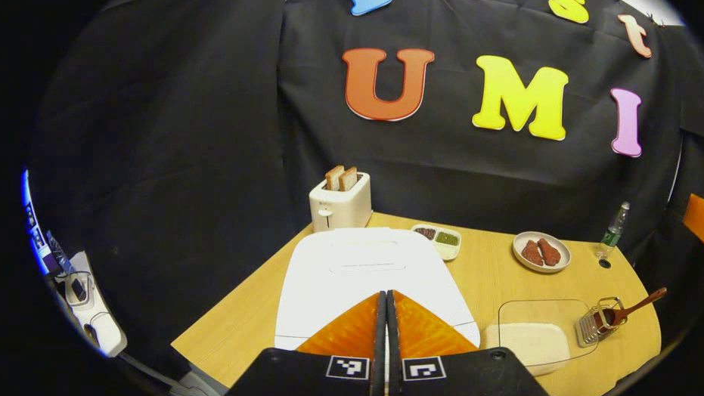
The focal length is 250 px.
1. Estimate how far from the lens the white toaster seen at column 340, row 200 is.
Roughly 22.3 in.
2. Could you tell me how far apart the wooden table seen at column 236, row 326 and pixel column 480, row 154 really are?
Roughly 33.3 in.
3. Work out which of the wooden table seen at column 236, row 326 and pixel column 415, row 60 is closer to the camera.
The wooden table seen at column 236, row 326.
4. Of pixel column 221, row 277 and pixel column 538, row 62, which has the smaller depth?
Pixel column 538, row 62.
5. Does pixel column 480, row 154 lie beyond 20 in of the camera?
Yes.
